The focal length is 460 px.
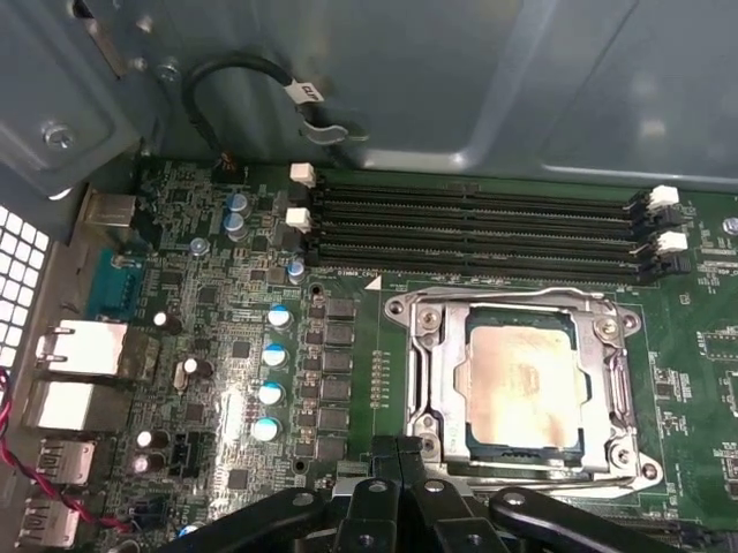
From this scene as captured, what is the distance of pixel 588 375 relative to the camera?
0.554 ft

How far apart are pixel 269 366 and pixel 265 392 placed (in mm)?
13

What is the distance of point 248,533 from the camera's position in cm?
9.1

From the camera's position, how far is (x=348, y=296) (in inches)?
7.21

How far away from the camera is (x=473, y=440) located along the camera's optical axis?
162mm

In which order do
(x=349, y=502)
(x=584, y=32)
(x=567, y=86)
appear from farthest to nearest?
1. (x=567, y=86)
2. (x=584, y=32)
3. (x=349, y=502)

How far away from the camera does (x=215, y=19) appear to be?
0.136 meters

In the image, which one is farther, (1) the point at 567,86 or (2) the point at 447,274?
(2) the point at 447,274

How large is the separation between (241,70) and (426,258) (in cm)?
9.7

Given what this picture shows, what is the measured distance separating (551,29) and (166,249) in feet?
0.521

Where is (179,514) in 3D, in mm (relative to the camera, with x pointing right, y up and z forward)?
(-64, -80, 156)

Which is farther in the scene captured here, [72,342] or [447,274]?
[447,274]

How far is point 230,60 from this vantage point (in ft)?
0.482

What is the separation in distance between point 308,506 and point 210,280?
0.355 ft

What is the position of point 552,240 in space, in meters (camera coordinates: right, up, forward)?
(0.079, 0.017, 0.192)

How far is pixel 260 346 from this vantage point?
176 mm

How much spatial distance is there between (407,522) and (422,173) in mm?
140

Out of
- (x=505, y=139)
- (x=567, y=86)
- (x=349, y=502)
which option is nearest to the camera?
(x=349, y=502)

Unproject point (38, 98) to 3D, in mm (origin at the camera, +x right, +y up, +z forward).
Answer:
(-84, 47, 116)

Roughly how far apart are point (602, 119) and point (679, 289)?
0.079 m

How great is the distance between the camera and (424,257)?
0.615 feet

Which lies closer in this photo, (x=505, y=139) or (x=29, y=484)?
(x=29, y=484)

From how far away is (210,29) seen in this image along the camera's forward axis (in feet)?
0.456
